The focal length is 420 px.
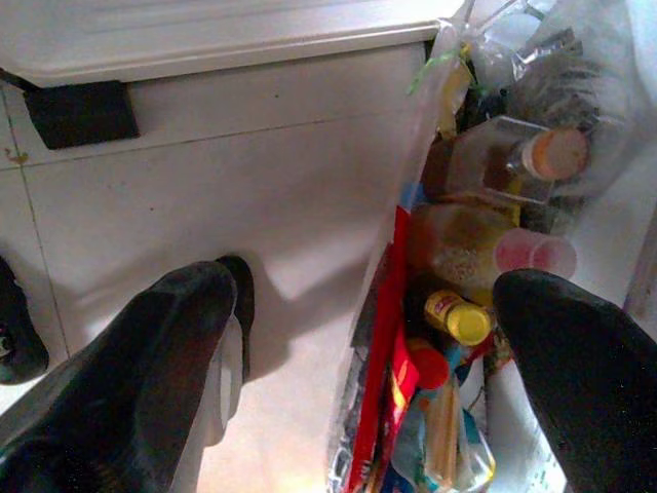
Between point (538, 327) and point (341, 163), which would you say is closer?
point (538, 327)

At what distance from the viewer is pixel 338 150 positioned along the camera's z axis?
621mm

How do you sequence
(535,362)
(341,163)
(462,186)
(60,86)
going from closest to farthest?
(535,362)
(462,186)
(60,86)
(341,163)

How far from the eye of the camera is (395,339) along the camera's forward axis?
1.179ft

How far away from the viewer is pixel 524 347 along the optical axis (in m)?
0.089

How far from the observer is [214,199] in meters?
0.604

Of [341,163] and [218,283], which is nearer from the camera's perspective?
[218,283]

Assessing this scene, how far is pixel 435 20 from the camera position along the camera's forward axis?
503 mm

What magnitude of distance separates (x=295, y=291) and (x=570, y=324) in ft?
1.900

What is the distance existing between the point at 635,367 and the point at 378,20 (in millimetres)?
519

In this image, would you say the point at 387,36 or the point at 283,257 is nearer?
the point at 387,36

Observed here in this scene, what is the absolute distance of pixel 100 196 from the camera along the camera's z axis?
57.7 cm

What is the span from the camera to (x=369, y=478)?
37.3 centimetres

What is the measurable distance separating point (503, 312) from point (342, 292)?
562mm

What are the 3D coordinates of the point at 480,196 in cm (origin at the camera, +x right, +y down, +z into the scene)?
(15.0, -4.7, 39.8)

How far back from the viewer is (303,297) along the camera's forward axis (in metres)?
0.650

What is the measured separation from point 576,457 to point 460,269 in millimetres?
317

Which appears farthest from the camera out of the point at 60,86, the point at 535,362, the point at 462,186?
the point at 60,86

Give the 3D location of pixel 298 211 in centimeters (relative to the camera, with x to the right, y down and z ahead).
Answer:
(-4.2, -5.2, 62.6)

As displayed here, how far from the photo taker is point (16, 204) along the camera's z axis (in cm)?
56.4

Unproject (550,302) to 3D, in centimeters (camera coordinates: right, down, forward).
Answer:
(4.5, 1.1, 8.2)

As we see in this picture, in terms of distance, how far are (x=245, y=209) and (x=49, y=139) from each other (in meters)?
0.265
